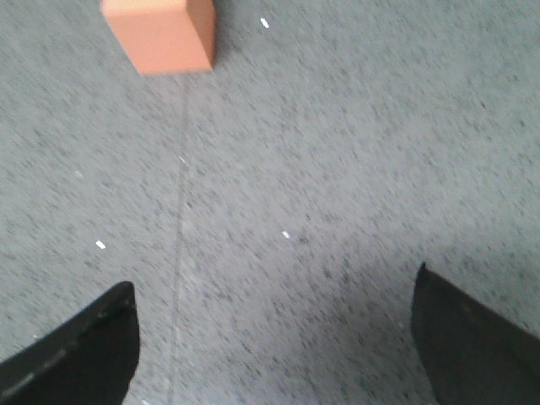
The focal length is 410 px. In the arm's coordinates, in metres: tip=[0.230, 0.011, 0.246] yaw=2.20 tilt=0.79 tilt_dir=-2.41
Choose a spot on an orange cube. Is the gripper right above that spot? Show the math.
Orange cube: pixel (165, 35)
Spot straight below the gripper: (303, 346)
Gap right in the image ≈ -0.086 m
Gap up in the image ≈ 0.208 m
Image right, in the arm's axes = (cos(yaw), sin(yaw)) = (cos(2.20), sin(2.20)) = (-0.589, 0.808)
Image up, in the arm's axes = (-sin(yaw), cos(yaw)) = (-0.808, -0.589)
Move = gap right × image right + gap up × image up = -0.086 × (-0.589, 0.808) + 0.208 × (-0.808, -0.589) = (-0.117, -0.192) m
Goal = tip + move = (0.230, 0.011) + (-0.117, -0.192) = (0.113, -0.181) m
Length of the move = √((-0.117)² + (-0.192)²) = 0.225 m
Lined up (within 0.02 m)? 0.225 ≥ 0.02, so no
